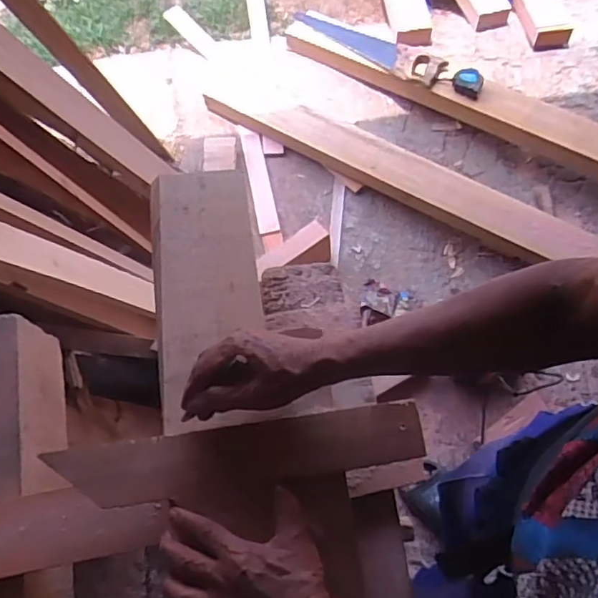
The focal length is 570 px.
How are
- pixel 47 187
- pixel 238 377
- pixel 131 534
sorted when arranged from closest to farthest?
1. pixel 238 377
2. pixel 131 534
3. pixel 47 187

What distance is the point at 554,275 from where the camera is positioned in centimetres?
44.8

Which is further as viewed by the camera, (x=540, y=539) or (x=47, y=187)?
(x=47, y=187)

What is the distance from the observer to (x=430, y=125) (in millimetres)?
1685

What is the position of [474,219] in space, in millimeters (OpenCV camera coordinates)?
(458, -205, 1474)

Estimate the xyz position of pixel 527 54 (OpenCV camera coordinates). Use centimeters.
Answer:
(72.0, -76.6, 179.4)

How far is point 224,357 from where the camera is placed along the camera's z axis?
1.673 ft

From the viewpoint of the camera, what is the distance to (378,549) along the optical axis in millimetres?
644

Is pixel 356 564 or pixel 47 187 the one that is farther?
pixel 47 187

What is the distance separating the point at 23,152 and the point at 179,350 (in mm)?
542

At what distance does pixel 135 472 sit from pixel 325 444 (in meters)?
0.187

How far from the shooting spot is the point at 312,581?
49.8 cm

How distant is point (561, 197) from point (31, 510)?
1.501 metres

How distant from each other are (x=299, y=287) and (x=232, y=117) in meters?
1.020

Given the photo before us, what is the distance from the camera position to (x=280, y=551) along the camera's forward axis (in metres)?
0.509

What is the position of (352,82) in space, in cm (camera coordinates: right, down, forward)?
(15.8, -63.3, 169.5)

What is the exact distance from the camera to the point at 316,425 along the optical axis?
580 mm

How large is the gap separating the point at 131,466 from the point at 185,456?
0.169ft

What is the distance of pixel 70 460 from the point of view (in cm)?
55.5

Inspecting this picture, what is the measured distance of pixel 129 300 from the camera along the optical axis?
3.180 feet

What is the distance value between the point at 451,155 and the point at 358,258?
0.448 m

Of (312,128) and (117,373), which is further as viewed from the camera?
(312,128)

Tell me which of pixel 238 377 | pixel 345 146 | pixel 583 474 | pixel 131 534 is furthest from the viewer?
pixel 345 146
